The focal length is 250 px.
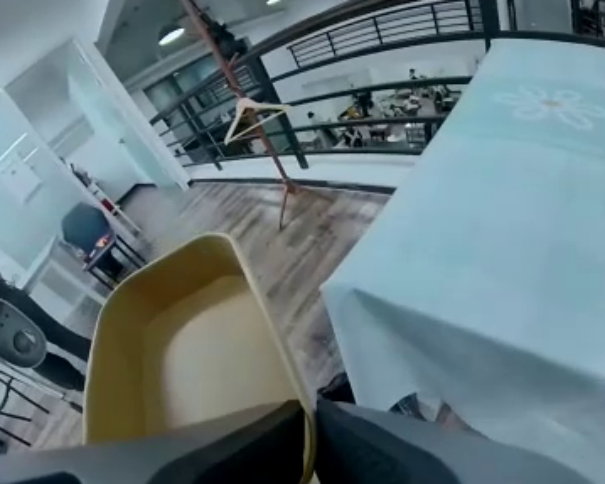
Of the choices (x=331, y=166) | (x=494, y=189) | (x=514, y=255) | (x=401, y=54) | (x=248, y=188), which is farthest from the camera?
(x=401, y=54)

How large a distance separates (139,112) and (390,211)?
3.484 meters

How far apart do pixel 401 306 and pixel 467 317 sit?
0.145ft

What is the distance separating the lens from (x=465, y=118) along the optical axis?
299mm

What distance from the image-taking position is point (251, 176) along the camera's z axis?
7.596 feet

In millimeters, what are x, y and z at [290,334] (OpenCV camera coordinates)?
(-53, 400, 1049)

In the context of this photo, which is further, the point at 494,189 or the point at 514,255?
the point at 494,189

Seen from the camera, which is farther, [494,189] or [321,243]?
[321,243]

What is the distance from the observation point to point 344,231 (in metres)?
1.380

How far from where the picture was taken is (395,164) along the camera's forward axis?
1527mm

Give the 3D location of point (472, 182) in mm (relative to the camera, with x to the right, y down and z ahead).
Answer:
(159, -60, 214)

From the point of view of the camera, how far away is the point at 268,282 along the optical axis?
1338 mm

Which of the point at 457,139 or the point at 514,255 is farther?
the point at 457,139

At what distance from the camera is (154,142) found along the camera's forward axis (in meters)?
2.851

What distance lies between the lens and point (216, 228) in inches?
80.38

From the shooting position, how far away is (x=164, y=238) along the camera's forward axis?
7.934 ft

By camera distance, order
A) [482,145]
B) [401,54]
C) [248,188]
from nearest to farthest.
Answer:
[482,145] < [248,188] < [401,54]

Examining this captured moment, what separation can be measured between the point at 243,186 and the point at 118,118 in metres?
2.044

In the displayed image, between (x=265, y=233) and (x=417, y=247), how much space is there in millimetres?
1527

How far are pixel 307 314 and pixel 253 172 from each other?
1.644m

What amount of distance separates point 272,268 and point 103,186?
18.046ft

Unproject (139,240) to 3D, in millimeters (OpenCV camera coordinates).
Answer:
(-1955, -63, 2780)

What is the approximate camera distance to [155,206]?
3.402 m
